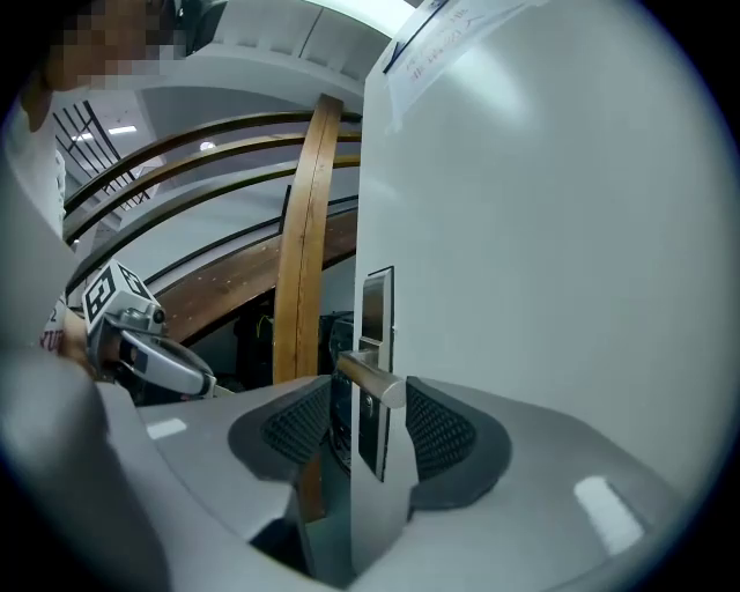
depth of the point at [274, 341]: 53.7 cm.
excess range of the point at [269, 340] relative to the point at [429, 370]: 85.8 cm.
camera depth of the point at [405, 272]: 21.1 cm.
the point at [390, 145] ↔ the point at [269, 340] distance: 116.5 cm.
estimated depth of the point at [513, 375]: 9.2 cm.
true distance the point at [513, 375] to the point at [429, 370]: 8.2 cm.
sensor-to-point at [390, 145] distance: 25.7 cm.
